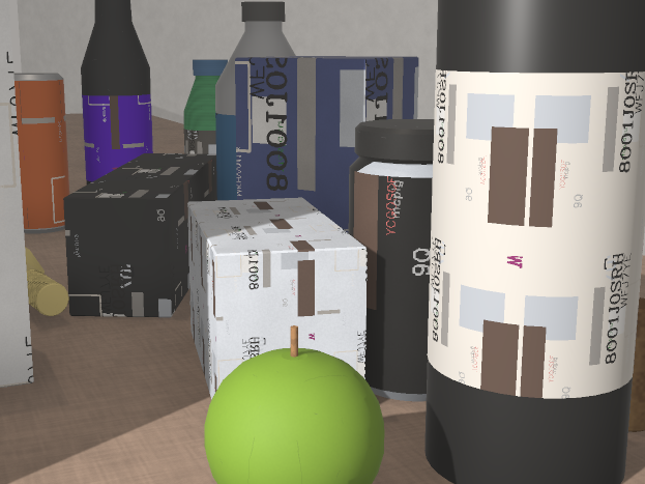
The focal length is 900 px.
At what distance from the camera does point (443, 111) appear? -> Looks like 32 centimetres.
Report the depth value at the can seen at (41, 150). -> Approximately 75 centimetres.
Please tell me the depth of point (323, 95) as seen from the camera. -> I'd estimate 49 centimetres.
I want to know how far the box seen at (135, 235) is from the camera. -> Somewhere near 52 centimetres.
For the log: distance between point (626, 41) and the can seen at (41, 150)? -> ~56 centimetres
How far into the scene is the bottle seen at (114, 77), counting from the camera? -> About 76 centimetres from the camera.
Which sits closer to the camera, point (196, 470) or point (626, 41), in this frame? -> That's point (626, 41).
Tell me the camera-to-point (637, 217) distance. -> I'd estimate 31 centimetres.
